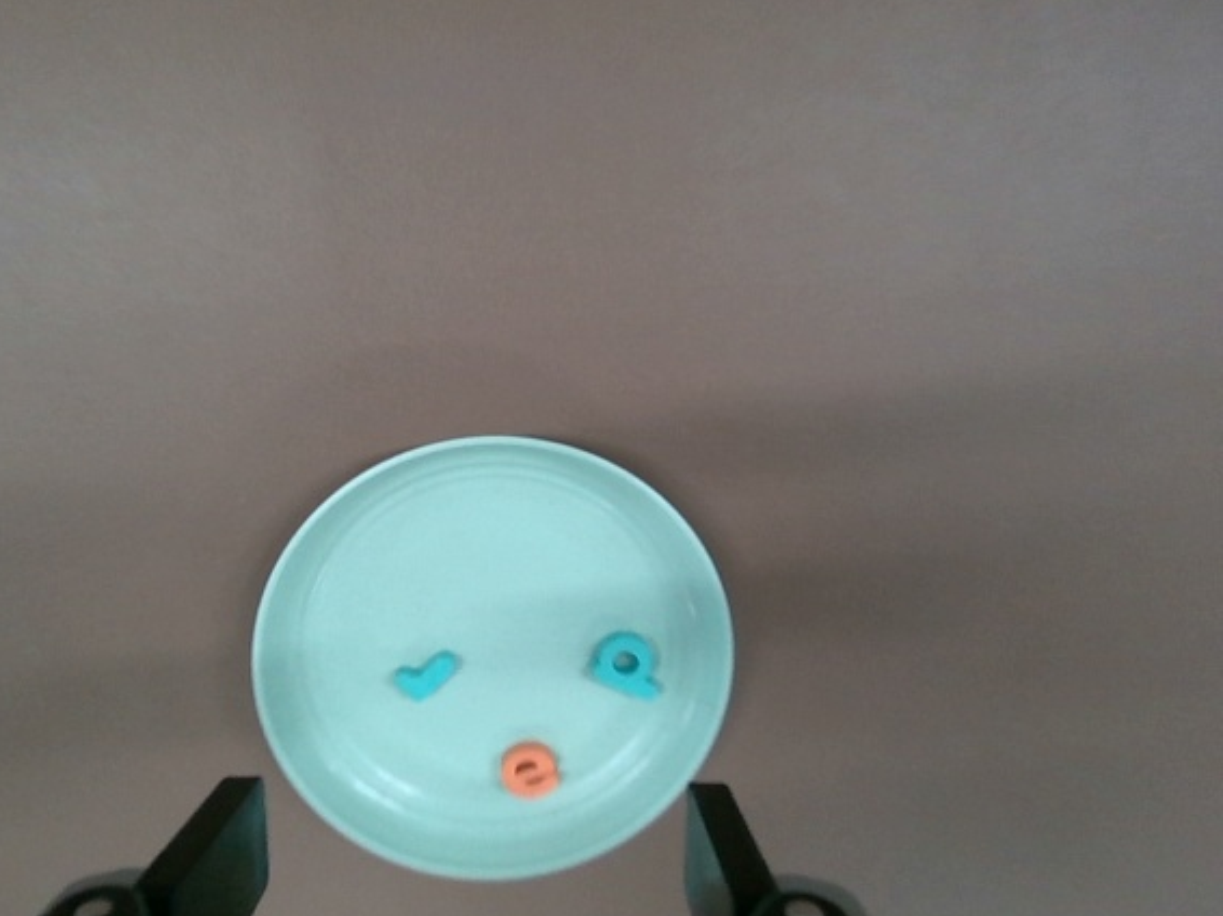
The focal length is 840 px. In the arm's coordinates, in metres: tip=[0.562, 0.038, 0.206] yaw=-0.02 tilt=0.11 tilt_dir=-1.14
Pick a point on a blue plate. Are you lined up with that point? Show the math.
Blue plate: pixel (491, 599)
Going straight down, the gripper lands at: (484, 550)
Gap right in the image ~ 0.002 m
Gap up in the image ~ -0.023 m
Image right, in the arm's axes = (cos(yaw), sin(yaw)) = (cos(-0.02), sin(-0.02)) = (1.000, -0.020)
Image up, in the arm's axes = (-sin(yaw), cos(yaw)) = (0.020, 1.000)
Move = gap right * image right + gap up * image up = 0.002 * (1.000, -0.020) + (-0.023) * (0.020, 1.000) = (0.002, -0.023) m
New position = tip + move = (0.562, 0.038) + (0.002, -0.023) = (0.564, 0.015) m
Length of the move = sqrt(0.002**2 + (-0.023)**2) = 0.023 m
Lined up (within 0.02 m)? 0.023 >= 0.02, so no
